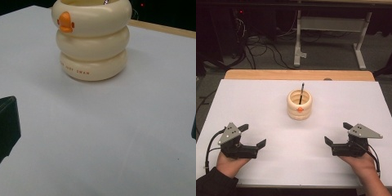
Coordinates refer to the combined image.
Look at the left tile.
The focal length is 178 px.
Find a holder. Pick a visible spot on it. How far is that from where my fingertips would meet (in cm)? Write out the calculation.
Where the fingertips would meet: at (105, 111), depth ≈ 11.2 cm
Holder: at (92, 38), depth ≈ 21.1 cm
Ahead = object depth − fingertip depth = 21.1 − 11.2 = 9.9 cm
Right of the fingertips ≈ -0.7 cm
Down from the fingertips ≈ -7.9 cm
Distance = √(ahead² + right² + down²) = √(9.9² + (-0.7)² + (-7.9)²) = 12.7 cm
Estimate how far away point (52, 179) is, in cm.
15.3
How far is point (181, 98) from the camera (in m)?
0.221
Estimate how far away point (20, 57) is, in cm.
31.8
